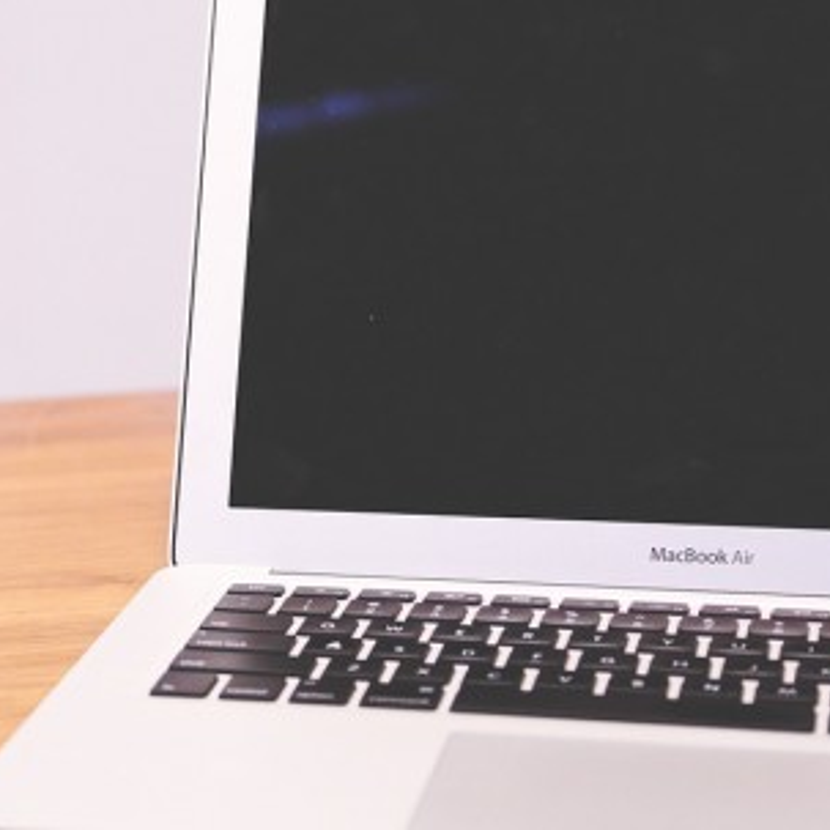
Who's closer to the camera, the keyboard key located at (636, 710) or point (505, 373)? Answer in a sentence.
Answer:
The keyboard key located at (636, 710) is nearer.
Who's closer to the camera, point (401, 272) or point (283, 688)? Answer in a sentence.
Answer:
Point (283, 688) is nearer.
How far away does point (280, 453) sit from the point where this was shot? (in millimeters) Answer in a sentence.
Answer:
It's 982 mm away.
